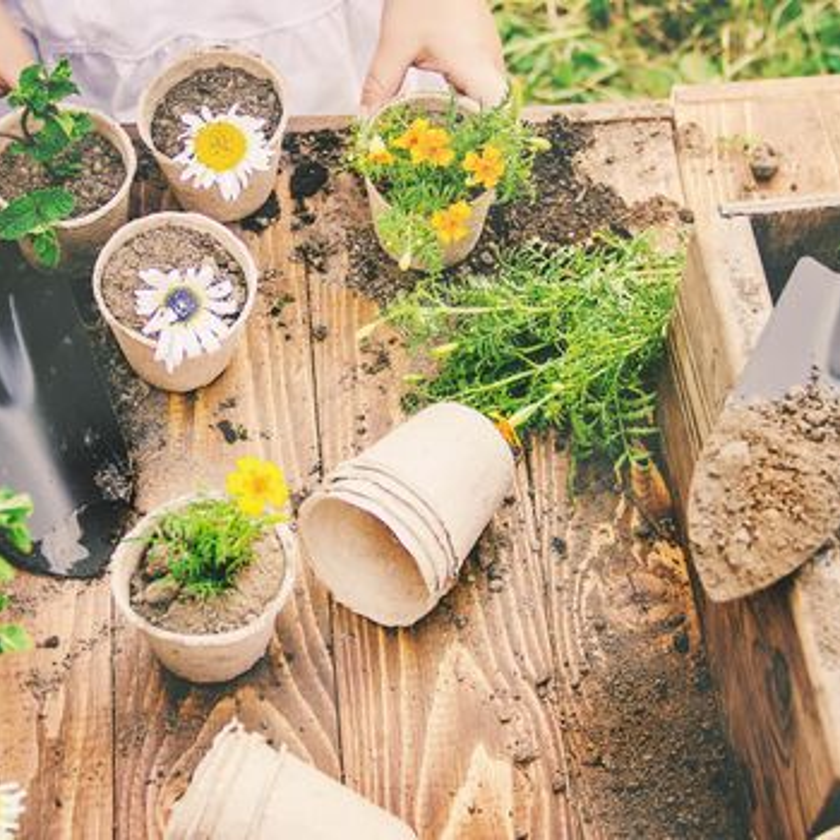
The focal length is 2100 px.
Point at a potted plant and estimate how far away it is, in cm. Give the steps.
Pixel: (210, 574)
Opposite edges: (164, 666), (267, 462)
Apparent size = sqrt((267 - 164)**2 + (666 - 462)**2) = 229 px
Real size ~ 10.5 cm
Depth = focal length * real size / apparent size = 2100 * 10.5 / 229 = 96.3 cm
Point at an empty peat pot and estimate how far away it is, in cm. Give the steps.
Pixel: (406, 512)
Opposite edges: (334, 598), (490, 421)
Apparent size = sqrt((490 - 334)**2 + (598 - 421)**2) = 236 px
Real size ~ 11.1 cm
Depth = focal length * real size / apparent size = 2100 * 11.1 / 236 = 98.8 cm
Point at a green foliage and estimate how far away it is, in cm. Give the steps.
Pixel: (553, 339)
Opposite edges: (387, 320), (663, 339)
Apparent size = sqrt((663 - 387)**2 + (339 - 320)**2) = 277 px
Real size ~ 13.9 cm
Depth = focal length * real size / apparent size = 2100 * 13.9 / 277 = 105.4 cm
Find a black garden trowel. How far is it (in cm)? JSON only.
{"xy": [3, 358], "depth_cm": 106.5}
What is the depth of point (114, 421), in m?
1.048
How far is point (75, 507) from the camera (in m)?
1.028
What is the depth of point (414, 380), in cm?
106.4
